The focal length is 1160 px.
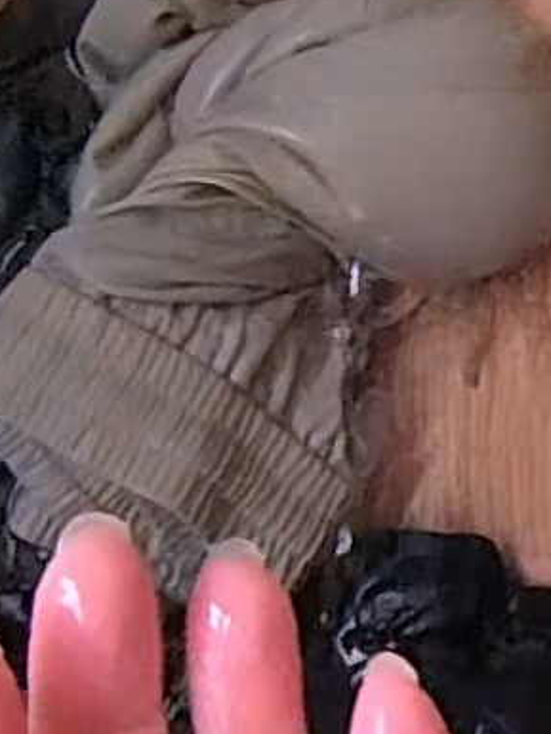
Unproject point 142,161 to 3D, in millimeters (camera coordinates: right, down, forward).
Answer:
(-50, -77, 431)

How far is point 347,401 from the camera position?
0.461 m

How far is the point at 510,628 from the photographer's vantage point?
0.471 meters

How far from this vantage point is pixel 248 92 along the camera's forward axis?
0.425 meters

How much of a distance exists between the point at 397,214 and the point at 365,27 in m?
0.071

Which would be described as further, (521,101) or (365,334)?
(365,334)

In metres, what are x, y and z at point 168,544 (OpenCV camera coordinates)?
(-0.041, 0.066, 0.451)

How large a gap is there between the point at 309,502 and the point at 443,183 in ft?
0.426

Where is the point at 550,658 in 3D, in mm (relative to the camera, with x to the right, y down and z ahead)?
(106, 112, 469)

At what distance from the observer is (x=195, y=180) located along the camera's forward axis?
0.416 m

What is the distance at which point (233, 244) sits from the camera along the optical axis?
17.04 inches

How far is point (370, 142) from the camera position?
1.333 feet

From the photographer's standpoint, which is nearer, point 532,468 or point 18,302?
point 18,302

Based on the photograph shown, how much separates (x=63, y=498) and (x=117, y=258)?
96 millimetres

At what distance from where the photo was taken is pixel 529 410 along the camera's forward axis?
48.0 centimetres

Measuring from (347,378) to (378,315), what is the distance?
0.028m

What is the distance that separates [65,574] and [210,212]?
0.948 ft

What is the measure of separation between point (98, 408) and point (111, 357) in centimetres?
1.9

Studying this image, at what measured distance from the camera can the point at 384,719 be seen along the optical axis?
6.40 inches

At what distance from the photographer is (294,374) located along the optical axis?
0.445 metres
